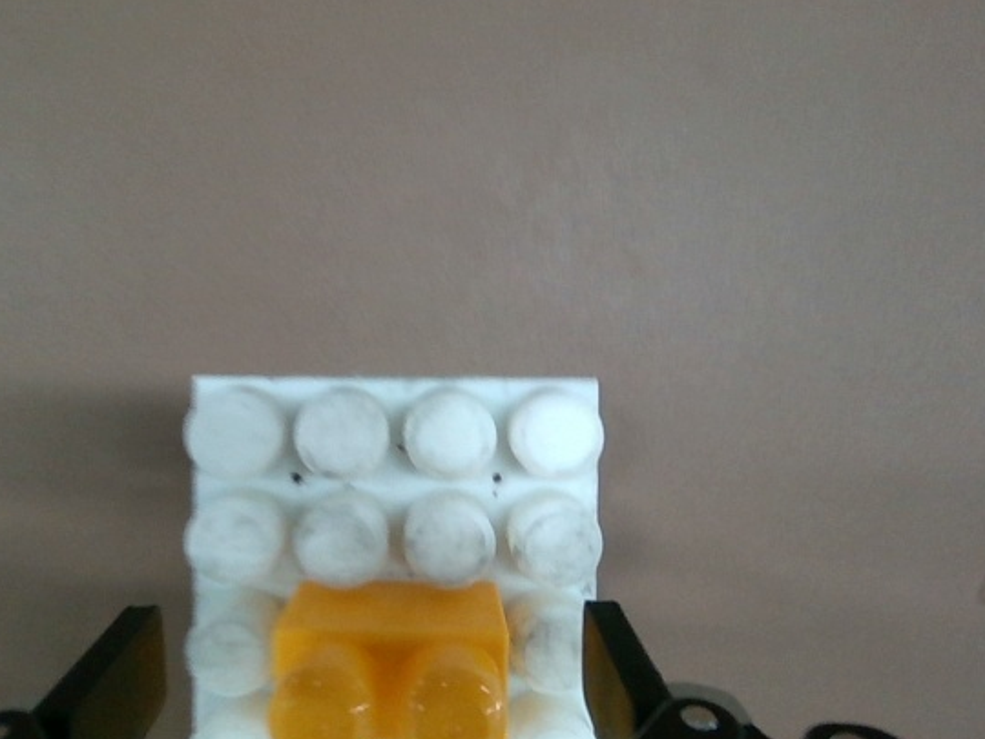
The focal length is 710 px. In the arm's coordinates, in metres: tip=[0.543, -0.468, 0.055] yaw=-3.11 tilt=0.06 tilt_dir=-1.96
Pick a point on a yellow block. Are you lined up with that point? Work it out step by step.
Yellow block: at (394, 674)
Spot straight below the gripper: (383, 553)
Gap right in the image ~ 0.004 m
Gap up in the image ~ -0.019 m
Image right, in the arm's axes = (cos(yaw), sin(yaw)) = (cos(-3.11), sin(-3.11)) = (-1.000, -0.032)
Image up, in the arm's axes = (-sin(yaw), cos(yaw)) = (0.032, -1.000)
Move = gap right * image right + gap up * image up = 0.004 * (-1.000, -0.032) + (-0.019) * (0.032, -1.000) = (-0.005, 0.019) m
Goal = tip + move = (0.543, -0.468) + (-0.005, 0.019) = (0.538, -0.449) m
Distance to move = sqrt((-0.005)**2 + 0.019**2) = 0.01965 m
Lined up (within 0.02 m)? 0.01965 < 0.02, so yes
